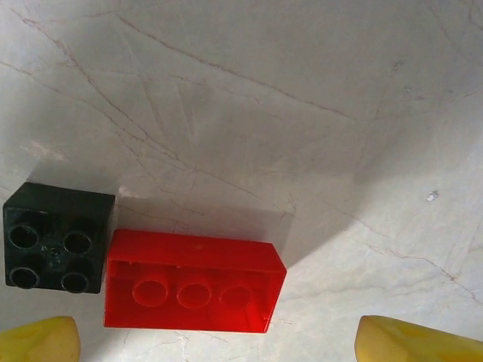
- After the wrist spins the camera half a turn around its viewing axis, where would the red brick at (194, 284) be relative to the black cube at (57, 239): left or right?
- Left.
- If you tore the picture into two strips with a vertical tear separating the black cube at (57, 239) from the red brick at (194, 284), which strip would the red brick at (194, 284) be on, the right or left strip?
- Right.
